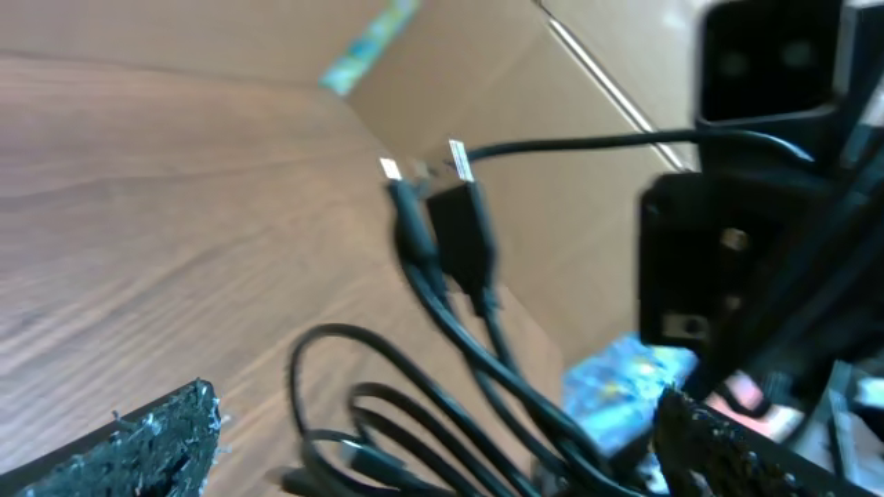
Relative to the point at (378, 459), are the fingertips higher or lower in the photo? The fingertips are higher in the photo.
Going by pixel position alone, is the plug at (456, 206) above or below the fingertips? In the shot, the plug at (456, 206) is above the fingertips.
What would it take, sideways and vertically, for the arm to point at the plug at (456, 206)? About 0.4 centimeters right and 2.8 centimeters up.
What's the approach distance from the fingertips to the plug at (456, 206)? 4.7 centimeters in the pointing direction.
